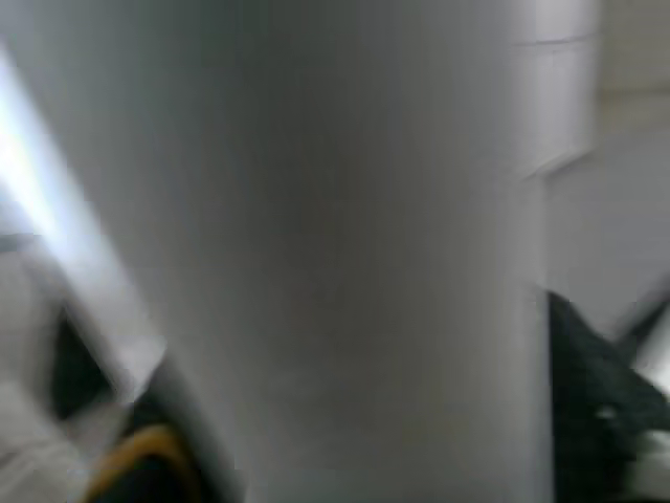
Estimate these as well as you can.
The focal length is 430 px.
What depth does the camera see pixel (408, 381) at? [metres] 0.062 metres
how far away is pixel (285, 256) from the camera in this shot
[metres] 0.055 metres
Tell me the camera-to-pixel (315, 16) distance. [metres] 0.071 metres
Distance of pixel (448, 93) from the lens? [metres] 0.041 metres
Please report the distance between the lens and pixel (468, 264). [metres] 0.056 metres
